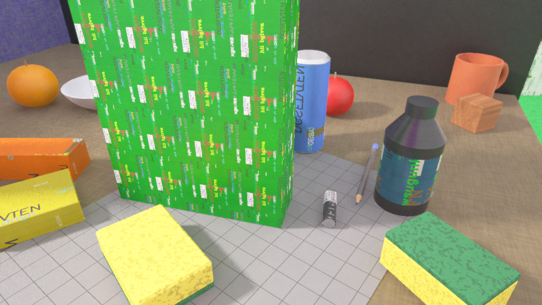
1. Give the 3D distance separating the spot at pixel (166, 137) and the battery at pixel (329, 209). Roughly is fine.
19 centimetres
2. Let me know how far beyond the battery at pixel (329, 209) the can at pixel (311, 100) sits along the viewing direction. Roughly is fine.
8 centimetres
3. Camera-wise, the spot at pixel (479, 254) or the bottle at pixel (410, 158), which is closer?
the spot at pixel (479, 254)
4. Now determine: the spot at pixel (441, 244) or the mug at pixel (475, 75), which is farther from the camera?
the mug at pixel (475, 75)
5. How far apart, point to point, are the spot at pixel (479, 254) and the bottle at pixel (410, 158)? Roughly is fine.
11 centimetres
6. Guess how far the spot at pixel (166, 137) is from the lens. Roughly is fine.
36 centimetres
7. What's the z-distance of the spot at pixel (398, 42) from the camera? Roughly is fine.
74 centimetres
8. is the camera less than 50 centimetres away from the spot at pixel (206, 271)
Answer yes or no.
yes
